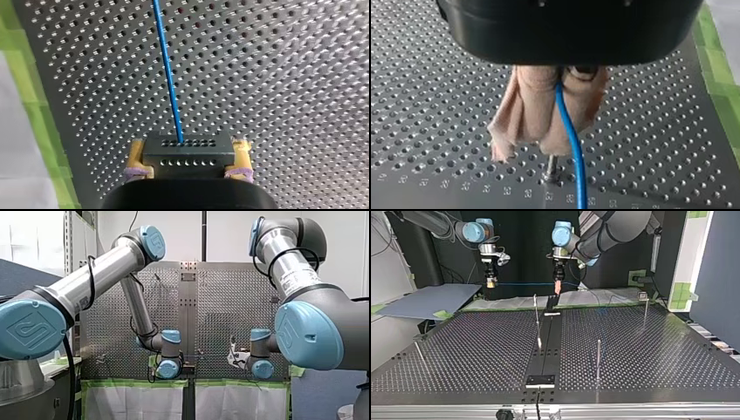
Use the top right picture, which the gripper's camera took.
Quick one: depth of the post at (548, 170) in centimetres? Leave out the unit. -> 38.0
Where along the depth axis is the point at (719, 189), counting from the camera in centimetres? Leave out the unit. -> 40.3
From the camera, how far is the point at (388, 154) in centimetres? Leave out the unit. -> 38.8
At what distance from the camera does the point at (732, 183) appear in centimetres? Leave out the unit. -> 41.2
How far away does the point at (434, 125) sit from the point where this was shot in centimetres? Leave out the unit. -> 42.8
